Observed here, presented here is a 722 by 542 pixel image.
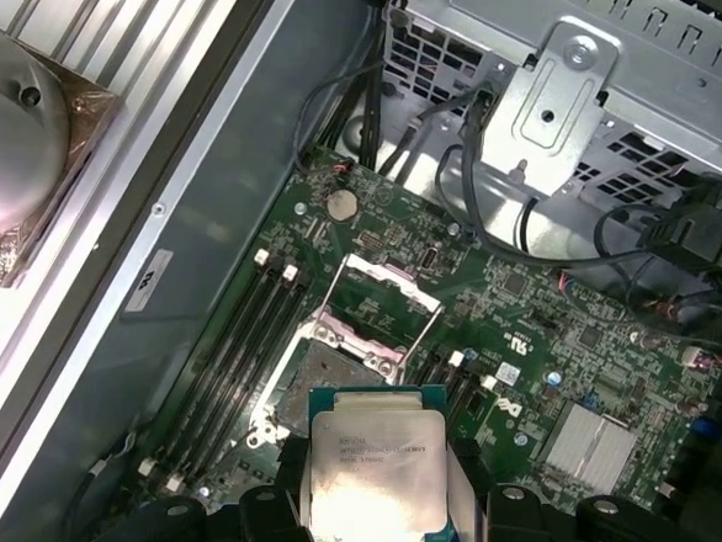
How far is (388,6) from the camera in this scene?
255 millimetres

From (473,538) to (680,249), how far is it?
0.206 m

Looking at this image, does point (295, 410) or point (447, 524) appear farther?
point (295, 410)

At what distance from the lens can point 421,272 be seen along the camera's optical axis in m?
0.318

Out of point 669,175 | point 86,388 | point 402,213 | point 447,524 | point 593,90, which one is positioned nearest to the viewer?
point 447,524

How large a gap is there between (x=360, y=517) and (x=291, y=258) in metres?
0.197

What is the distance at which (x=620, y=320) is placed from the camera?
31.6 centimetres

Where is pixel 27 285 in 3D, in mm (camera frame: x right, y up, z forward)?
(-239, -10, 343)

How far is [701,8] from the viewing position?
9.63 inches

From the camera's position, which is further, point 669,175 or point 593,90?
point 669,175

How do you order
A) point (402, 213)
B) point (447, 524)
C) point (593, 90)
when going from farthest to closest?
point (402, 213) → point (593, 90) → point (447, 524)

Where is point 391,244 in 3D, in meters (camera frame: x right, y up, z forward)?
(0.020, 0.017, 0.320)

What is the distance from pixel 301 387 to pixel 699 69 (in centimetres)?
27.8

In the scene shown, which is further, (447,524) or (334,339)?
(334,339)

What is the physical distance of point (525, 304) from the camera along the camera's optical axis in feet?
1.041

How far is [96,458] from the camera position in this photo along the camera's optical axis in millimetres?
266

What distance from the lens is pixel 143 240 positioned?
170 millimetres

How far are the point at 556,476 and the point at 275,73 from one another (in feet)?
0.933

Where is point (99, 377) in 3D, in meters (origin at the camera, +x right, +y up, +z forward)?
(-0.115, -0.047, 0.211)

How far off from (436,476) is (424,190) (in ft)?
0.725

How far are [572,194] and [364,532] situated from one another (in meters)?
0.271

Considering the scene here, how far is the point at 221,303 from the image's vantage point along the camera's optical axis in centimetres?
31.6

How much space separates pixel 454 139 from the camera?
13.35 inches
